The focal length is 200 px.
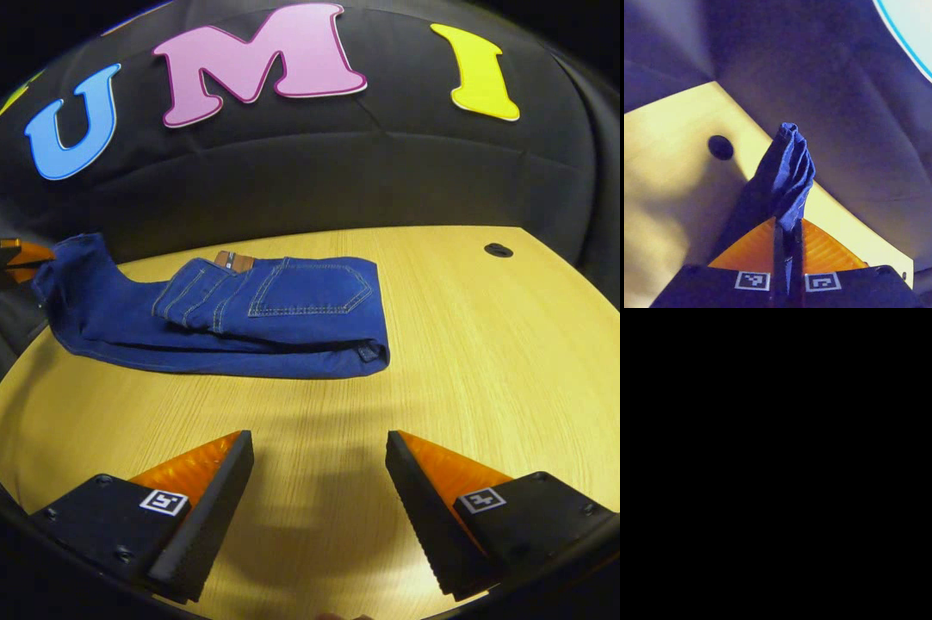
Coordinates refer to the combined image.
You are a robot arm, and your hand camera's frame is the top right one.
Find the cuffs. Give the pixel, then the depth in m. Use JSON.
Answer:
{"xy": [784, 178], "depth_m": 0.167}

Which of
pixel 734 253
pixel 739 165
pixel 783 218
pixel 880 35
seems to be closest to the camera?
pixel 734 253

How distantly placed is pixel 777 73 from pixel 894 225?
1.842 feet

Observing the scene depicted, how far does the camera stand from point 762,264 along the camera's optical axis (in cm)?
8.4

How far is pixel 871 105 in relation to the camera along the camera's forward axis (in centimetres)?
28.3

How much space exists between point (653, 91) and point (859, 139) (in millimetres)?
483

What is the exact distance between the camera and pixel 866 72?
0.249 m

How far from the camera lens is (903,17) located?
0.515 ft

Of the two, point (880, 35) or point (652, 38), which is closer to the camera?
point (880, 35)

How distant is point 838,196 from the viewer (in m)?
0.511

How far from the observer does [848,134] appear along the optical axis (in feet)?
1.143

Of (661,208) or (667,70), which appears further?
(667,70)

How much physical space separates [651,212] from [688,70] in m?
0.354

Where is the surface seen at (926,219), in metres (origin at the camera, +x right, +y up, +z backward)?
(0.400, -0.223, -0.414)

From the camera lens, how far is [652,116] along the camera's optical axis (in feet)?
1.060

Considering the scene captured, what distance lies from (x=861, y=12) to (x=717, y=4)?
0.865 ft

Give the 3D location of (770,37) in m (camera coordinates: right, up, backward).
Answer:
(-0.016, 0.218, -0.278)

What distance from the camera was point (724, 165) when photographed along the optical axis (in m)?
0.380
